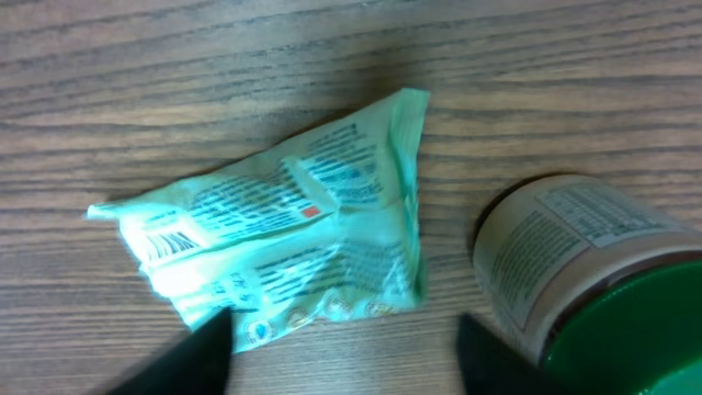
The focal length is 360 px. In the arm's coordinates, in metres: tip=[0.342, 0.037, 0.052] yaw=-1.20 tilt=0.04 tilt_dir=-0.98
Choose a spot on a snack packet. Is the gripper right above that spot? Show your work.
Snack packet: at (276, 237)
Going straight down, the gripper lands at: (344, 261)
Error right in the picture ≈ -0.023 m
Error up in the picture ≈ 0.006 m
Picture right, in the arm's axes = (cos(yaw), sin(yaw)) = (cos(-1.20), sin(-1.20)) = (0.362, -0.932)
Picture up, in the arm's axes = (-sin(yaw), cos(yaw)) = (0.932, 0.362)
Move = error right × picture right + error up × picture up = -0.023 × (0.362, -0.932) + 0.006 × (0.932, 0.362) = (-0.003, 0.024) m
Target = tip + move = (0.342, 0.037) + (-0.003, 0.024) = (0.339, 0.061) m
Length of the move = √((-0.003)² + 0.024²) = 0.024 m
Lined up (within 0.02 m)? 0.024 ≥ 0.02, so no
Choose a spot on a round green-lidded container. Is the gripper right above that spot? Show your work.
Round green-lidded container: at (625, 350)
Going straight down, the gripper lands at: (344, 261)
Error right in the picture ≈ 0.061 m
Error up in the picture ≈ 0.007 m, after correcting for the viewing angle (in raw pixels, the point is below the landing spot)
Picture right, in the arm's axes = (cos(yaw), sin(yaw)) = (cos(-1.20), sin(-1.20)) = (0.362, -0.932)
Picture up, in the arm's axes = (-sin(yaw), cos(yaw)) = (0.932, 0.362)
Move = error right × picture right + error up × picture up = 0.061 × (0.362, -0.932) + 0.007 × (0.932, 0.362) = (0.029, -0.054) m
Target = tip + move = (0.342, 0.037) + (0.029, -0.054) = (0.371, -0.017) m
Length of the move = √(0.029² + (-0.054)²) = 0.061 m
Lined up (within 0.02 m)? 0.061 ≥ 0.02, so no
